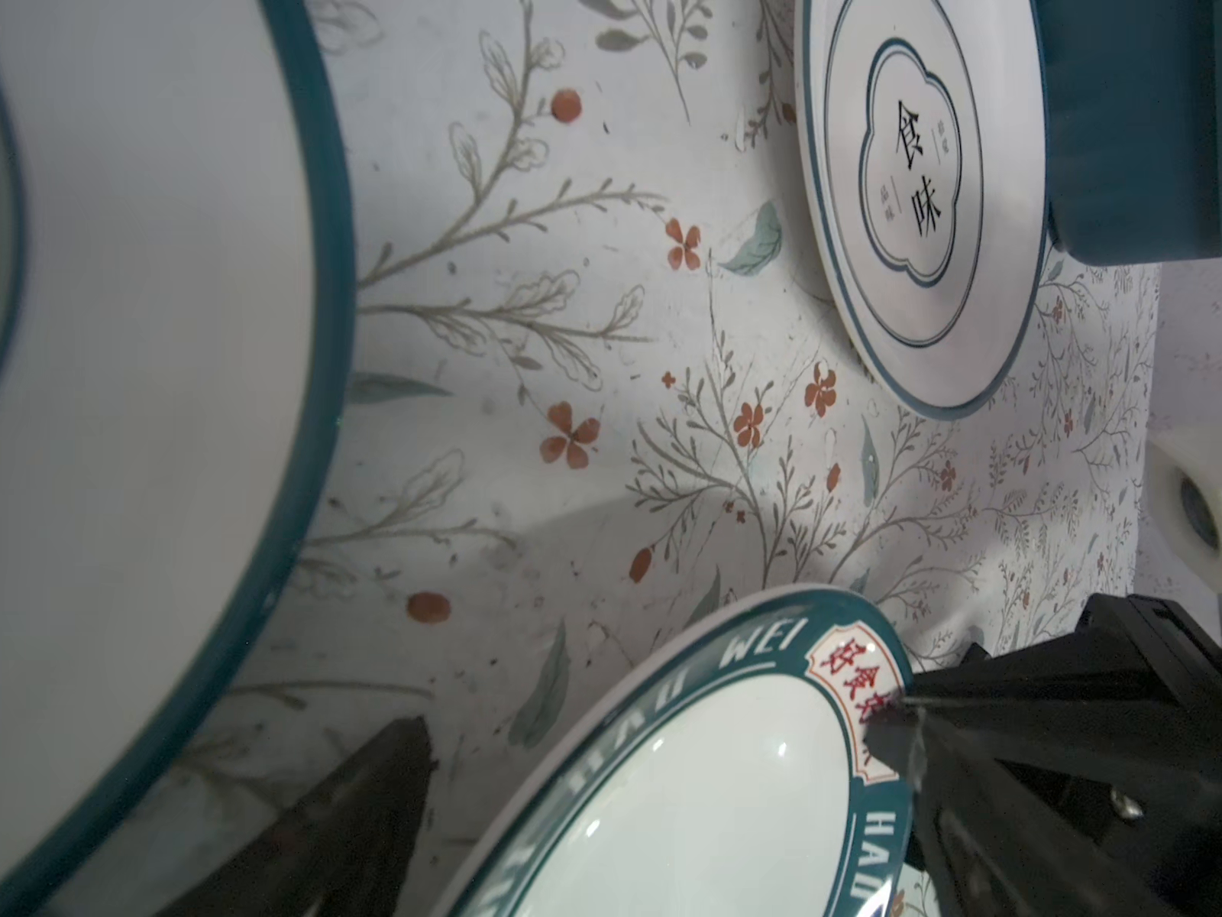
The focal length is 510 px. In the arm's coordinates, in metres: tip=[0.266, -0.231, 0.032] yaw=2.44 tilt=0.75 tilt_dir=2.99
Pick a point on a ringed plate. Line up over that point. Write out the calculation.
Ringed plate: at (922, 200)
Where the gripper would land: (576, 677)
Error right in the image ≈ 0.146 m
Error up in the image ≈ 0.130 m
Image right, in the arm's axes = (cos(yaw), sin(yaw)) = (cos(2.44), sin(2.44)) = (-0.764, 0.645)
Image up, in the arm's axes = (-sin(yaw), cos(yaw)) = (-0.645, -0.764)
Move = error right · image right + error up · image up = 0.146 · (-0.764, 0.645) + 0.130 · (-0.645, -0.764) = (-0.195, -0.005) m
Target = tip + move = (0.266, -0.231) + (-0.195, -0.005) = (0.071, -0.236) m
Distance to move = √((-0.195)² + (-0.005)²) = 0.195 m
Lined up before moving (within 0.02 m)? 0.195 ≥ 0.02, so no
